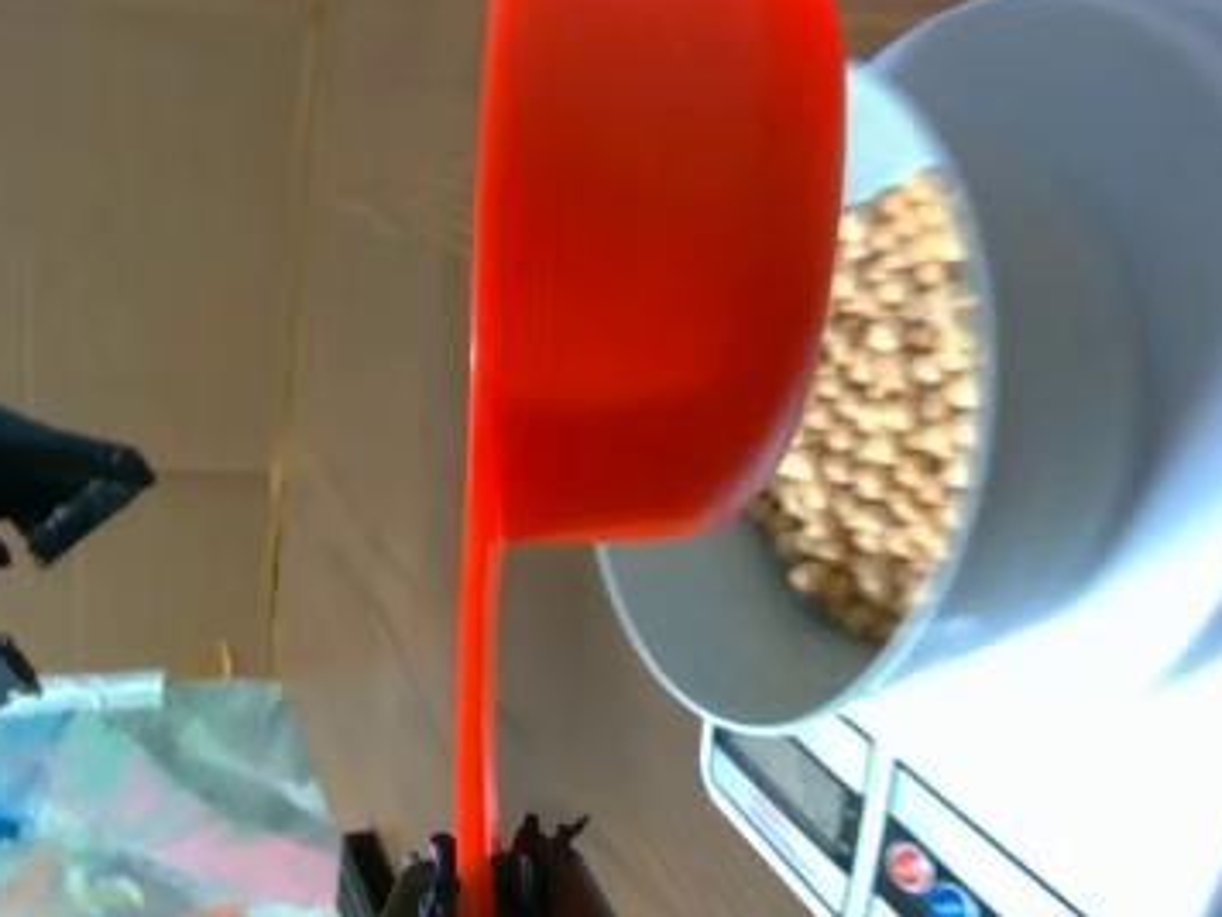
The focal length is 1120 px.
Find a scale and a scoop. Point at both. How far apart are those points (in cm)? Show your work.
Scale: pixel (1028, 825), depth ≈ 22.2 cm
Scoop: pixel (660, 91), depth ≈ 9.0 cm
Offset across the image ≈ 13.5 cm
Depth offset = 22.2 - 9.0 = 13.2 cm
Distance = √(offset across the image² + depth offset²) = √(13.5² + 13.2²) = 18.9 cm
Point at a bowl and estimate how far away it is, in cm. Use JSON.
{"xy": [743, 650], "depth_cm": 23.3}
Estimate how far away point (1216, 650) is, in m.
0.180
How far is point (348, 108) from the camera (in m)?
0.800
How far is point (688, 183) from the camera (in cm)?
9.1
